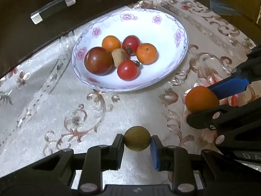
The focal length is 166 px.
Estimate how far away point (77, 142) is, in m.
0.203
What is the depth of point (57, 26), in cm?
28.5
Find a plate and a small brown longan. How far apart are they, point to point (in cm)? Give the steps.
Plate: pixel (177, 61), depth ≈ 20.2 cm
Small brown longan: pixel (137, 138), depth ≈ 14.5 cm
Difference in the image plane ≈ 9.6 cm
Depth difference = 20.2 − 14.5 = 5.7 cm
Total distance = √(difference in the image plane² + depth difference²) = √(9.6² + 5.7²) = 11.2 cm
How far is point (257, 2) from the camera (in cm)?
45.3
